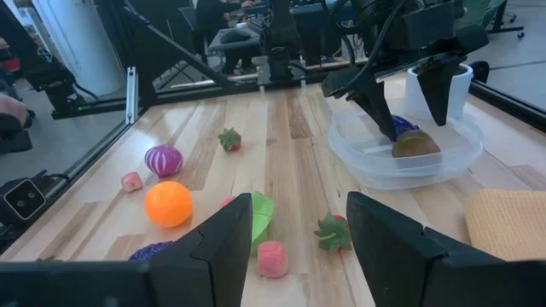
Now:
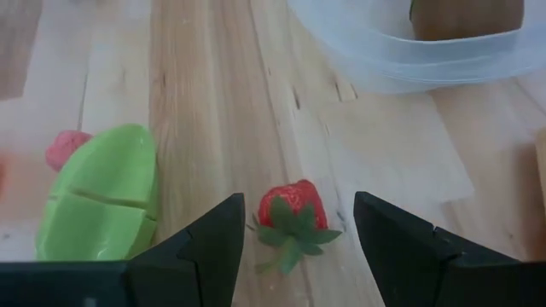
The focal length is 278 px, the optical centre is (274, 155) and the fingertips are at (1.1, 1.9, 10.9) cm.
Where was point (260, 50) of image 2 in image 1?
[320, 175]
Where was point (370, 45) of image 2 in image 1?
[371, 162]
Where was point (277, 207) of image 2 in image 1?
[327, 220]
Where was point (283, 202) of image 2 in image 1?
[331, 216]
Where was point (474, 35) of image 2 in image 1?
[421, 154]
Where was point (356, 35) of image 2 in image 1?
[364, 158]
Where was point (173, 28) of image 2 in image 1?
[276, 165]
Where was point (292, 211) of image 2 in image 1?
[335, 219]
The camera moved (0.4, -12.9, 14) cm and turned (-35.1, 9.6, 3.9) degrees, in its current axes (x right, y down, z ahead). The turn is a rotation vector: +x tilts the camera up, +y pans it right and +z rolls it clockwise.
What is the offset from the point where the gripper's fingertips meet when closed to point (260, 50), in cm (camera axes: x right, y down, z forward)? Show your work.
In image 1: (320, 175)
Lens distortion: small
Without the rotation = (320, 175) rotated by (35.1, -9.6, -3.9) degrees = (270, -13)
Shift in y = -13 - 50 = -63 px
Pixels from centre = -13 - 155 = -168 px
Depth = (focal length * move down - pixels from centre * move ahead) / shift = (278 * (-12.9) - (-168) * 14) / (-63) = (-3586.2 - (-2352)) / (-63) = -1234.2 / (-63) = 19.6 cm
Right of the camera = (x - centre x) * depth / focal length = (260 - 274) * 19.6 / 278 = -1.0 cm
Down from the camera = (y - centre y) * depth / focal length = (50 - 155) * 19.6 / 278 = -7.4 cm
Offset = (right, down, depth) - fingertips = (-1.0, -7.4, 19.6) - (1.1, 1.9, 10.9) = (-2.1, -9.3, 8.7) cm
Between the fingers? no
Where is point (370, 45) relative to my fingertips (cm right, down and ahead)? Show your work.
In image 1: (371, 162)
Lens distortion: small
Without the rotation = (371, 162) rotated by (35.1, -9.6, -3.9) degrees = (328, -33)
Shift in y = -33 - 45 = -78 px
Pixels from centre = -33 - 155 = -188 px
Depth = (focal length * move down - pixels from centre * move ahead) / shift = (278 * (-12.9) - (-188) * 14) / (-78) = (-3586.2 - (-2632)) / (-78) = -954.2 / (-78) = 12.2 cm
Right of the camera = (x - centre x) * depth / focal length = (370 - 274) * 12.2 / 278 = 4.2 cm
Down from the camera = (y - centre y) * depth / focal length = (45 - 155) * 12.2 / 278 = -4.8 cm
Offset = (right, down, depth) - fingertips = (4.2, -4.8, 12.2) - (1.1, 1.9, 10.9) = (3.1, -6.7, 1.3) cm
Between the fingers? no
